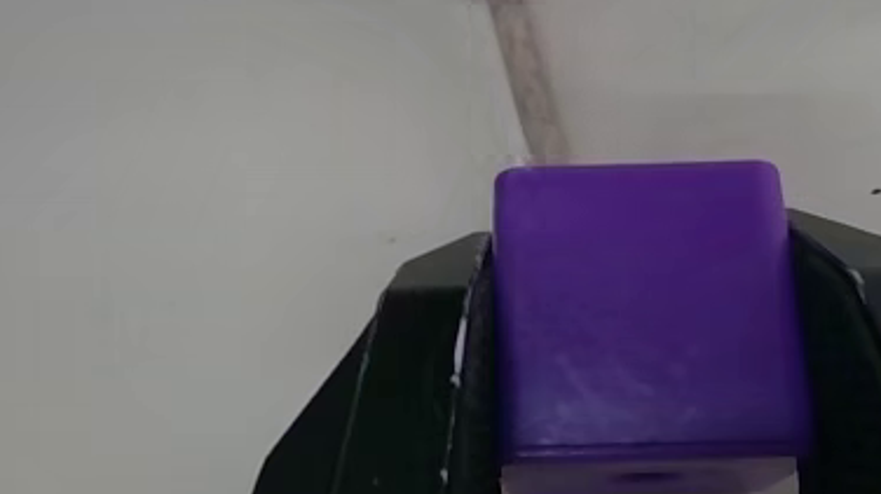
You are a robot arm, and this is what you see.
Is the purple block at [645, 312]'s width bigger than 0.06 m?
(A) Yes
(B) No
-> B
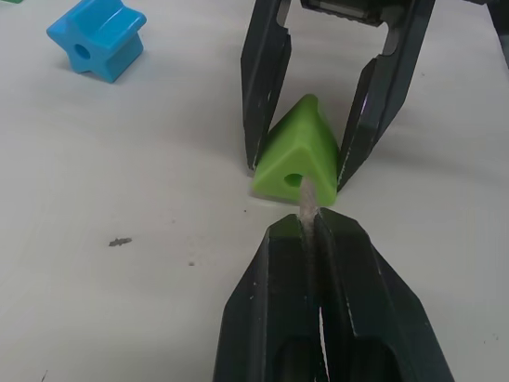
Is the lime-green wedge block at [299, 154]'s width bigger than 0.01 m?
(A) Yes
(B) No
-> A
